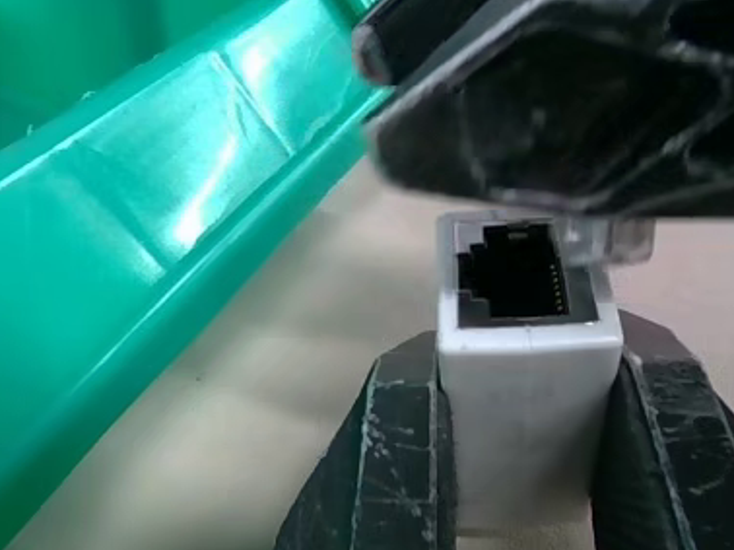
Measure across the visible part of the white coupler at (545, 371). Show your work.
Physical size ~ 1.7 cm
Endpoints: (441, 371), (616, 371)
Apparent size = 616 - 441 = 175 px
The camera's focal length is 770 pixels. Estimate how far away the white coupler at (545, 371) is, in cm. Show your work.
Distance = focal length * physical size / apparent size = 770 * 1.7 / 175 = 7.5 cm
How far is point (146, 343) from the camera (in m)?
0.084
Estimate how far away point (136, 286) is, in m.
0.083
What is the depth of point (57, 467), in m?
0.078
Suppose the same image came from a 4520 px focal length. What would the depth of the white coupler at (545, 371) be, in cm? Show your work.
Distance = focal length * physical size / apparent size = 4520 * 1.7 / 175 = 43.9 cm
